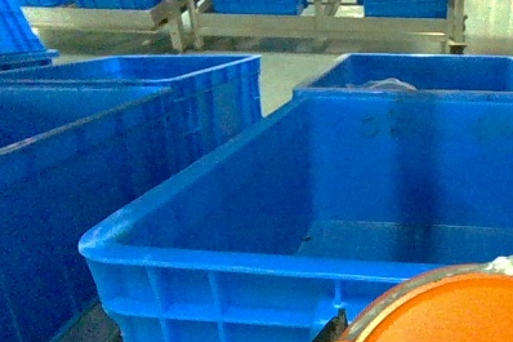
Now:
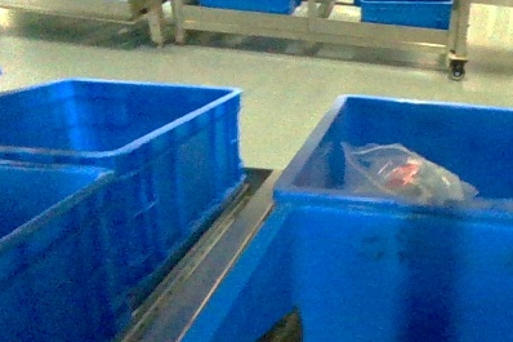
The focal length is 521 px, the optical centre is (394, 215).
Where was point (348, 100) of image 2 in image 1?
[351, 56]
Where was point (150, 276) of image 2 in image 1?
hidden
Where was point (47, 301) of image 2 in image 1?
[132, 168]
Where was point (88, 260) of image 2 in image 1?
[156, 149]
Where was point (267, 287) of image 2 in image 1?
[292, 141]
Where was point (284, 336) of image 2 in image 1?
on the gripper
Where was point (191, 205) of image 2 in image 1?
[225, 141]
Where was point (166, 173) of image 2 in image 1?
[206, 107]
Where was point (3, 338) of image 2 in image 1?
[109, 181]
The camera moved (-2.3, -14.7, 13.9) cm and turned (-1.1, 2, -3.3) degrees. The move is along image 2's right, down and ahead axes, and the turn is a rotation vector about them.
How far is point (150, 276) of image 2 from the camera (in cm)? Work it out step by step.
Same point in image 1: hidden, so can't triangulate
Depth ~ 60.3 cm
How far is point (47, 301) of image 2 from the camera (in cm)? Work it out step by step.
Same point in image 1: (132, 168)
Lens distortion: small
With the camera's turn undone = (132, 168) rotated by (1.1, -2, 3.3) degrees = (112, 141)
Disparity in y = 141 - 301 = -160 px
Pixels from centre = 141 - 215 = -74 px
Depth = (focal length * move down - pixels from centre * move ahead) / disparity = (521 * (-14.7) - (-74) * 13.9) / (-160) = (-7658.7 - (-1028.6)) / (-160) = -6630.1 / (-160) = 41.4 cm
